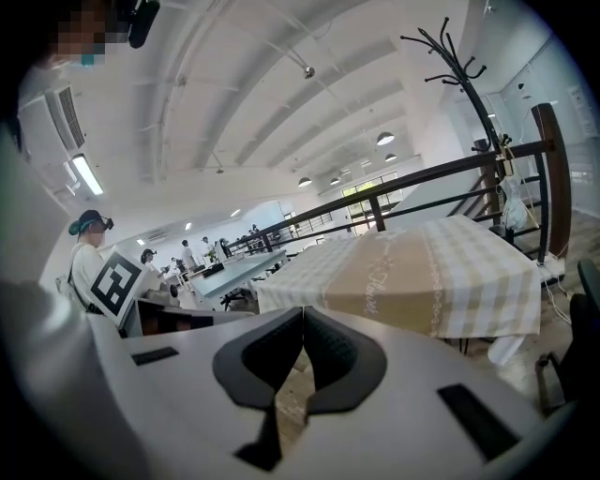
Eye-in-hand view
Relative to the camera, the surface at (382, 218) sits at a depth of 0.94 meters.
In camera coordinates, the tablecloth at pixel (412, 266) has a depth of 0.35 meters.
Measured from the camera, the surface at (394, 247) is 0.51 meters away.
